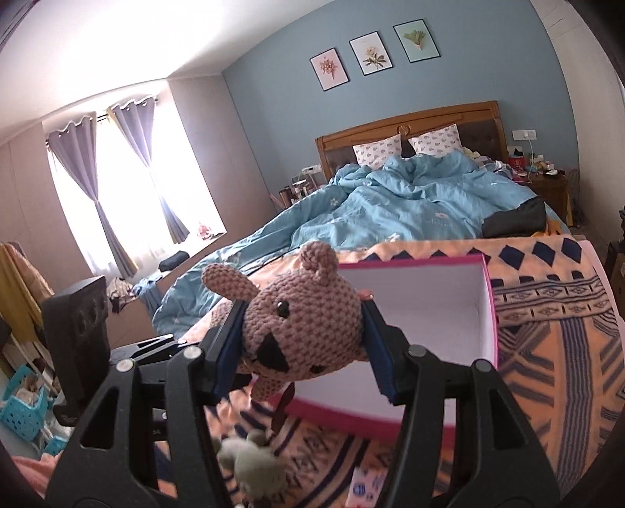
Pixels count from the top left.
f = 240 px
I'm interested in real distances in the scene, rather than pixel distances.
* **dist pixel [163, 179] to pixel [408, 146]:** 245.0 cm
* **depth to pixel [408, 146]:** 174.4 cm
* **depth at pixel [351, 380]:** 30.2 cm
